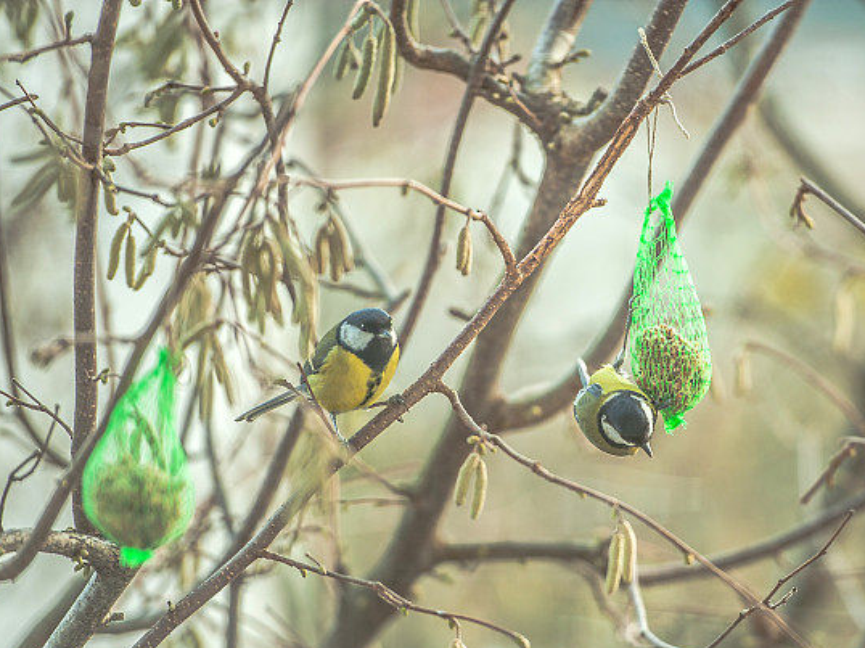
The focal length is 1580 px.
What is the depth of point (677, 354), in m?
1.040
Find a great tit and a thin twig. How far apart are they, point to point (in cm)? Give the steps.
Great tit: pixel (346, 365), depth ≈ 104.2 cm
Thin twig: pixel (658, 531), depth ≈ 106.5 cm
Difference in the image plane ≈ 23.4 cm
Depth difference = 106.5 - 104.2 = 2.3 cm
Straight-line distance = sqrt(difference in the image plane^2 + depth difference^2) = sqrt(23.4^2 + 2.3^2) = 23.5 cm
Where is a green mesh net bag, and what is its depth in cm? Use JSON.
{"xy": [668, 319], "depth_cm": 109.3}
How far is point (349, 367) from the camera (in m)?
1.043
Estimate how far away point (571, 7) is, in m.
1.193
